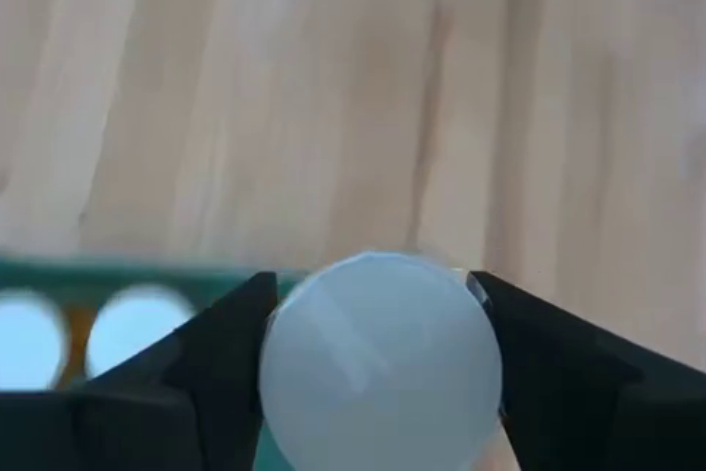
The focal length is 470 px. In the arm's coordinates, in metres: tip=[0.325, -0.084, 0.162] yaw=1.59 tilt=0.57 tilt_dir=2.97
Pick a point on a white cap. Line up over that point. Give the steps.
White cap: pixel (382, 359)
Going straight down, the gripper lands at: (375, 295)
Gap right in the picture ≈ -0.004 m
Gap up in the picture ≈ -0.012 m
Picture right, in the arm's axes = (cos(yaw), sin(yaw)) = (cos(1.59), sin(1.59)) = (-0.019, 1.000)
Picture up, in the arm's axes = (-sin(yaw), cos(yaw)) = (-1.000, -0.019)
Move = gap right · picture right + gap up · picture up = -0.004 · (-0.019, 1.000) + (-0.012) · (-1.000, -0.019) = (0.012, -0.004) m
Goal = tip + move = (0.325, -0.084) + (0.012, -0.004) = (0.337, -0.088) m
Length of the move = √(0.012² + (-0.004)²) = 0.013 m
Lined up to begin with (within 0.02 m)? 0.013 < 0.02, so yes
